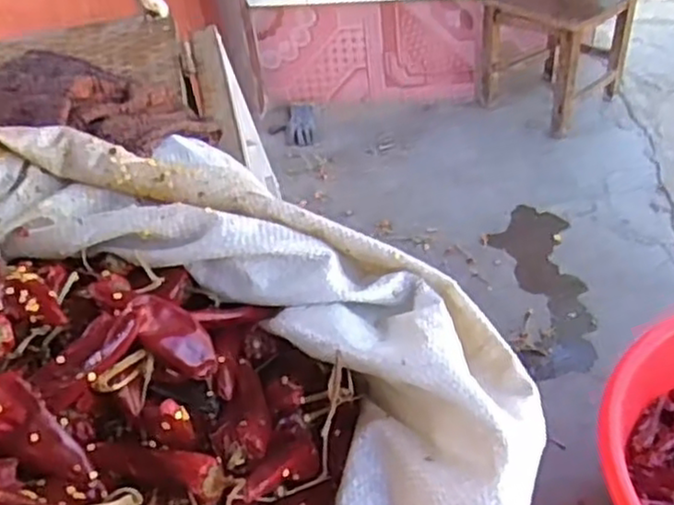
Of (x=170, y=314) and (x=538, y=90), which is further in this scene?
(x=538, y=90)

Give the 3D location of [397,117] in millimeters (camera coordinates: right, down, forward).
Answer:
(152, -328, 1747)

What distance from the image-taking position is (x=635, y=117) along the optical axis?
1.527 meters

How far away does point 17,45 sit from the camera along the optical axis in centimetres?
96.9

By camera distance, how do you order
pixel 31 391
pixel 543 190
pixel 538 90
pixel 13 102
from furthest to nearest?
pixel 538 90, pixel 543 190, pixel 13 102, pixel 31 391

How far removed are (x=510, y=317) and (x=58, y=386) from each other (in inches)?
40.44

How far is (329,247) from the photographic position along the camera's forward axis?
1.543ft

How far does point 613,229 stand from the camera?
1.353 m

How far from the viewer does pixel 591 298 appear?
125.3 centimetres

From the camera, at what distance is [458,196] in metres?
1.505

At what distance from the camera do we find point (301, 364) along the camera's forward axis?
46.0 cm

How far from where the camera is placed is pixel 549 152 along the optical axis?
154.1 centimetres

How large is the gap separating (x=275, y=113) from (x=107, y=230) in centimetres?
140.8

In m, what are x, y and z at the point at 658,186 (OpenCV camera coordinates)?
(0.644, -0.130, 1.385)

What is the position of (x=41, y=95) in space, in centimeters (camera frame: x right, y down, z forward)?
(-23.8, -12.6, 59.8)

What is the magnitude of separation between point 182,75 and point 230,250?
47.5 centimetres

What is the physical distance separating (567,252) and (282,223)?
0.994m

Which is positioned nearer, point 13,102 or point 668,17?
point 13,102

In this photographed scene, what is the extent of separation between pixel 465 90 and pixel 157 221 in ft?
4.433

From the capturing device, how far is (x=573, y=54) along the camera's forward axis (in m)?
1.419

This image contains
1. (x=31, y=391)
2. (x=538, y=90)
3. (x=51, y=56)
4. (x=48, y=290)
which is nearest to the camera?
(x=31, y=391)

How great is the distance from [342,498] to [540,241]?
42.64 inches

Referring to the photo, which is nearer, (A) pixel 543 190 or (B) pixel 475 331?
(B) pixel 475 331
